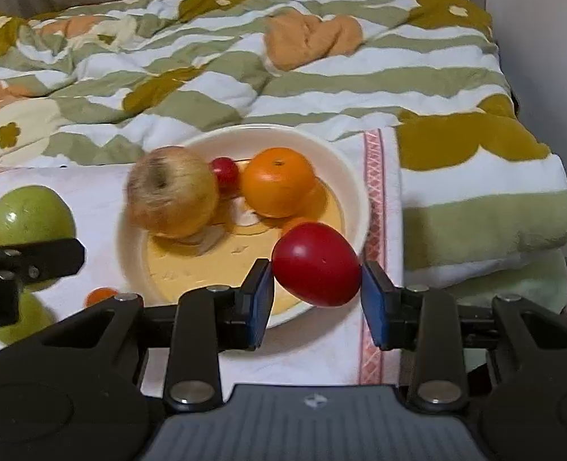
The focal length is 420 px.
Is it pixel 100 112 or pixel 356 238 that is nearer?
pixel 356 238

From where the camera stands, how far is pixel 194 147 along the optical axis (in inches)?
14.67

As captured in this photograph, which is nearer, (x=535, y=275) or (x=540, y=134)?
(x=535, y=275)

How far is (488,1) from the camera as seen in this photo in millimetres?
1033

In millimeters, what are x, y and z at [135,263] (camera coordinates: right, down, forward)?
(-115, 28, 317)

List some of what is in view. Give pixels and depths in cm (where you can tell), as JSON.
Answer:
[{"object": "small red fruit", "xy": [223, 172]}, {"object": "striped quilt", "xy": [223, 65], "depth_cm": 77.1}]

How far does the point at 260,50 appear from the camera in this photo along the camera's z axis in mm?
794

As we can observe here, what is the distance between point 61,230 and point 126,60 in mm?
848

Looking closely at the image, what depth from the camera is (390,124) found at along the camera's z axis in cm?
59.2

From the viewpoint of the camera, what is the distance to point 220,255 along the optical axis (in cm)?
32.8

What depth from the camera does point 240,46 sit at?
797 millimetres

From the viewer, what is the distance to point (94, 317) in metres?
0.089

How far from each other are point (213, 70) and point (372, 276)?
735mm

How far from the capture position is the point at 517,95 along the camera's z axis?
3.124 feet

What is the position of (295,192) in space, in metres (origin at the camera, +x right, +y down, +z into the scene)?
(0.009, -0.028, 0.313)

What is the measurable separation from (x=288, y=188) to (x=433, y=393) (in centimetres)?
25.9

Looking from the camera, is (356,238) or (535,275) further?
(535,275)

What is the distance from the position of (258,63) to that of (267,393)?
2.647 ft
